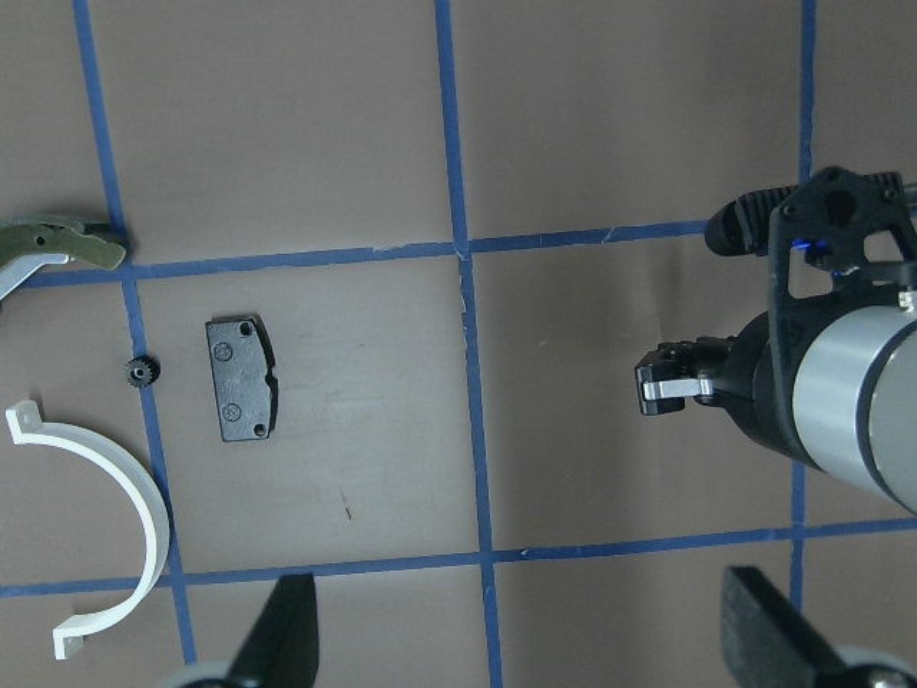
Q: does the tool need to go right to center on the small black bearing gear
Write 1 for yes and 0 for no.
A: 0
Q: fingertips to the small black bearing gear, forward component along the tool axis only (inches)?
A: 12.6
